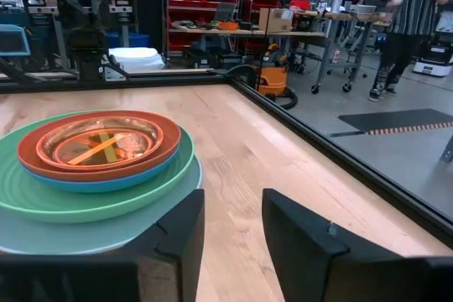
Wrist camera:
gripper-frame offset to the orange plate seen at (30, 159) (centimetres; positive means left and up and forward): (20, -6, 18)
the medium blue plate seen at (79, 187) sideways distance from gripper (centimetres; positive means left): 14
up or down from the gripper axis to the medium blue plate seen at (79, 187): down
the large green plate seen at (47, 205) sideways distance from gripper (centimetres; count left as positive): 18
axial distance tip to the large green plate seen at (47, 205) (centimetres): 15
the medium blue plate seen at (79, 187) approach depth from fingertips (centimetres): 15
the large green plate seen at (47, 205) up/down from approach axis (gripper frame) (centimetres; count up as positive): -10
